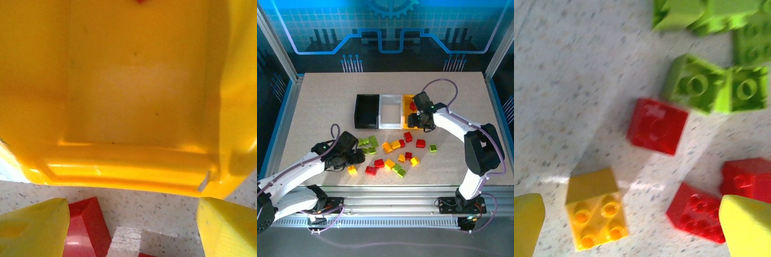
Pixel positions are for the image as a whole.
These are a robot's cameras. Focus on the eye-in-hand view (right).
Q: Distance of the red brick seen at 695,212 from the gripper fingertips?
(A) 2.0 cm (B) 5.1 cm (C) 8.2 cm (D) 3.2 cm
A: C
